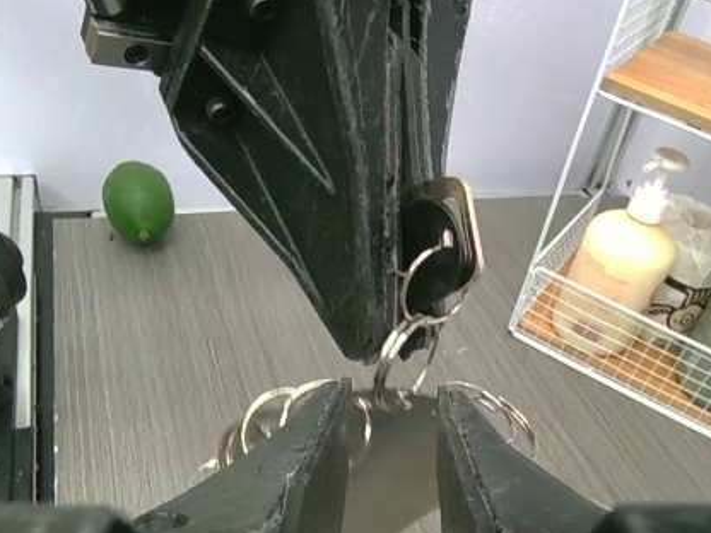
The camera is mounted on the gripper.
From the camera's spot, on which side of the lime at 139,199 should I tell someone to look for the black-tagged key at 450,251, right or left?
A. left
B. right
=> B
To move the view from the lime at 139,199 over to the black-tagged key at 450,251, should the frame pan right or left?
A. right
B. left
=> A
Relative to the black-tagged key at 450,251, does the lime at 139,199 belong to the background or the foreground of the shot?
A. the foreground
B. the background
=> B
